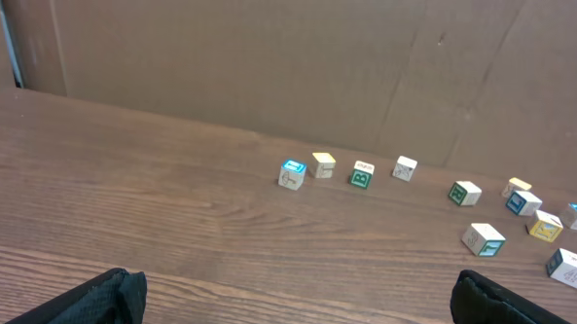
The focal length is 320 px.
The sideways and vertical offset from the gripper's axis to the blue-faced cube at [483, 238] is 25 centimetres right and 17 centimetres down.
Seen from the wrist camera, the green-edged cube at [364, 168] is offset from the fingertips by 12 centimetres right.
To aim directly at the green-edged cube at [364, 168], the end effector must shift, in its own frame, down.
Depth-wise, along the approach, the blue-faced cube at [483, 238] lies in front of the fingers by 25 centimetres.
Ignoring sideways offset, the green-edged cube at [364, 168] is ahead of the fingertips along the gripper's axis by 38 centimetres.
